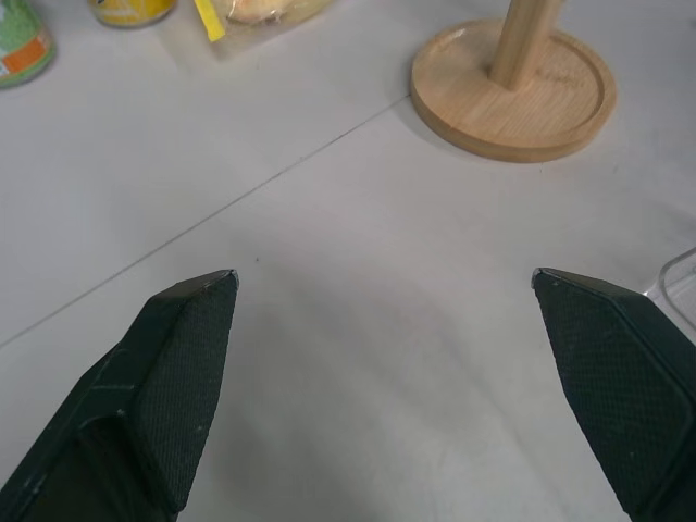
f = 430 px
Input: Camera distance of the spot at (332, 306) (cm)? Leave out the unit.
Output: 21.2
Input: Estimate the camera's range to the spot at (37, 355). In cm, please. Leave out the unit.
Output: 20.8
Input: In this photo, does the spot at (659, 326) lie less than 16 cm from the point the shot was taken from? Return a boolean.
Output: True
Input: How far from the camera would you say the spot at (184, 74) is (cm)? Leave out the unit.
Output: 32.2
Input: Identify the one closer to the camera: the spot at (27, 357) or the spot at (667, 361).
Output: spot at (667, 361)
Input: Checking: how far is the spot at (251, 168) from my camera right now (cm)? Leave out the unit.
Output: 26.7
